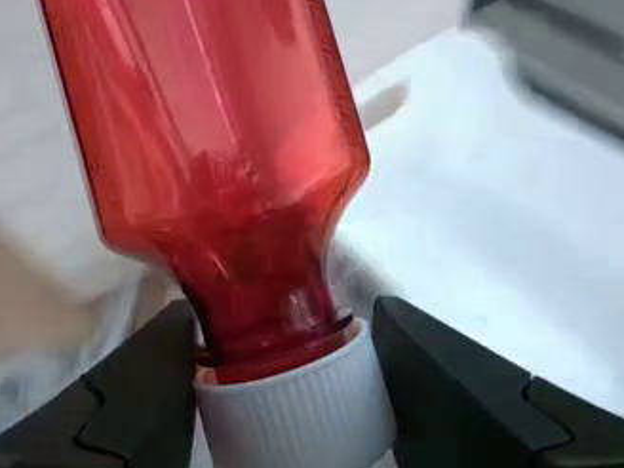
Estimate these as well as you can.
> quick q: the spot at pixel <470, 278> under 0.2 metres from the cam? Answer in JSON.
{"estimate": false}
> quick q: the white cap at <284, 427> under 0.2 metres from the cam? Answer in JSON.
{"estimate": true}
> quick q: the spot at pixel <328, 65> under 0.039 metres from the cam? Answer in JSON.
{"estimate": false}
